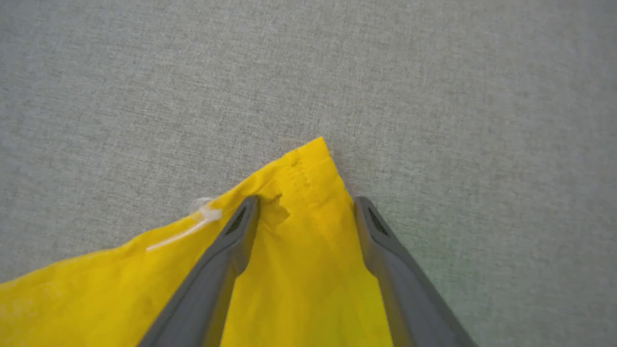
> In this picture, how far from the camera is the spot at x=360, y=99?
The depth is 11.5 centimetres.
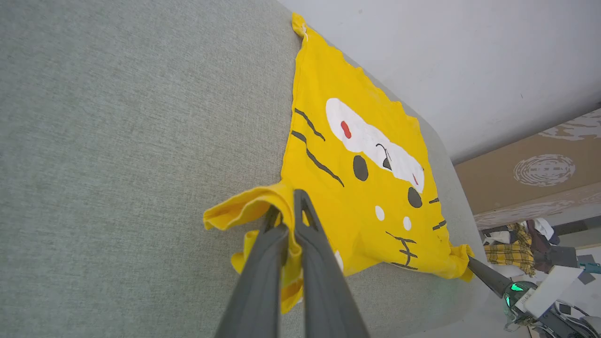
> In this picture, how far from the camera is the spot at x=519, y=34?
The depth is 58.2 centimetres.
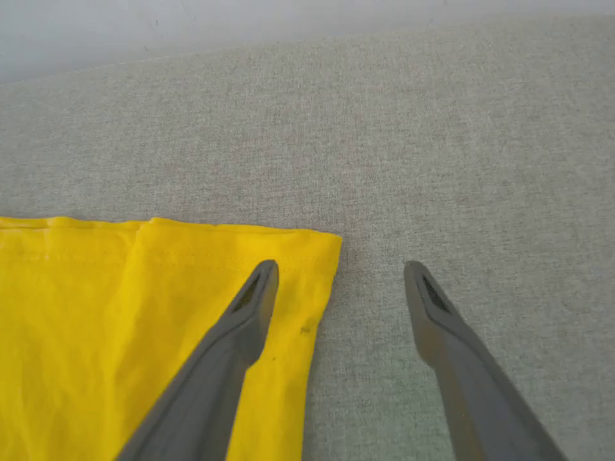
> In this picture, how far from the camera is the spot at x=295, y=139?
The depth is 17.6 centimetres.
